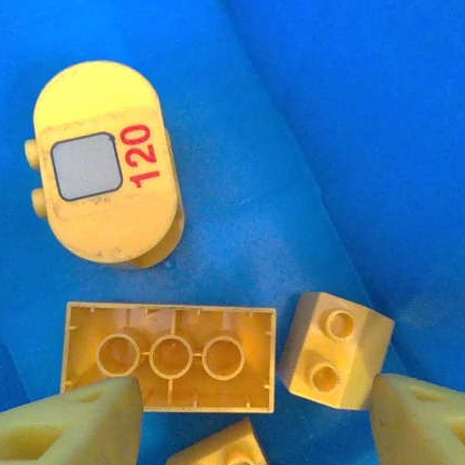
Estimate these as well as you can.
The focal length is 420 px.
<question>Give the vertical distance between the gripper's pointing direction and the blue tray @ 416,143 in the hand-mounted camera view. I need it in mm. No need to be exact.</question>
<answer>50 up</answer>
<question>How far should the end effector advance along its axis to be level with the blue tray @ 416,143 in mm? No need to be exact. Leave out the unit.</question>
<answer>29</answer>
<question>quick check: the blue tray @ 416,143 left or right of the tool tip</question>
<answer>right</answer>
